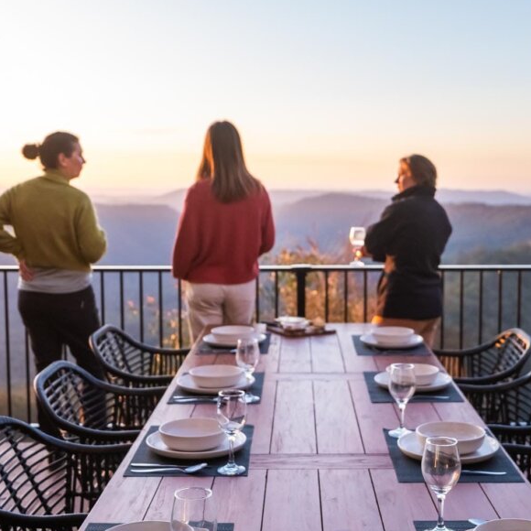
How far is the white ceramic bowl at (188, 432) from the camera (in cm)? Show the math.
Edge pixels: (160, 434), (225, 434)
Actual size ~ 16.3 cm
Size in pixels = 225 - 160 = 65 px
Focal length ~ 880 px
Distance = focal length * actual size / size in pixels = 880 * 16.3 / 65 = 220.7 cm
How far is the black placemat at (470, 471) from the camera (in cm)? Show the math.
Edge pixels: (390, 459), (520, 474)
Actual size ~ 31.3 cm
Size in pixels = sqrt((520 - 390)**2 + (474 - 459)**2) = 131 px
Distance = focal length * actual size / size in pixels = 880 * 31.3 / 131 = 210.3 cm
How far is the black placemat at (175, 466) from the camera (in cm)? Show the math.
Edge pixels: (133, 455), (250, 452)
Actual size ~ 28.7 cm
Size in pixels = sqrt((250 - 133)**2 + (455 - 452)**2) = 117 px
Distance = focal length * actual size / size in pixels = 880 * 28.7 / 117 = 215.9 cm
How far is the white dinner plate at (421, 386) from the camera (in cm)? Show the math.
Edge pixels: (373, 380), (452, 380)
Actual size ~ 26.5 cm
Size in pixels = 452 - 373 = 79 px
Distance = focal length * actual size / size in pixels = 880 * 26.5 / 79 = 295.2 cm
